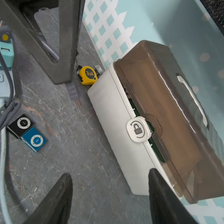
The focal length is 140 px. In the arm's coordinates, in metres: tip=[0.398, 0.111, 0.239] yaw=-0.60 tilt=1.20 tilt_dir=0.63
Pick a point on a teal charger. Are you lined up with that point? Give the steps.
Teal charger: at (4, 54)
Where the gripper would land if it went straight down: (23, 197)
Offset right in the image ~ -0.112 m
Offset up in the image ~ 0.192 m
Image right, in the arm's axes = (cos(yaw), sin(yaw)) = (cos(-0.60), sin(-0.60)) = (0.825, -0.565)
Image up, in the arm's axes = (-sin(yaw), cos(yaw)) = (0.565, 0.825)
Move = offset right * image right + offset up * image up = -0.112 * (0.825, -0.565) + 0.192 * (0.565, 0.825) = (0.016, 0.222) m
Target = tip + move = (0.398, 0.111) + (0.016, 0.222) = (0.414, 0.333) m
Distance to move = sqrt(0.016**2 + 0.222**2) = 0.223 m
Lined up (within 0.02 m)? 0.223 >= 0.02, so no
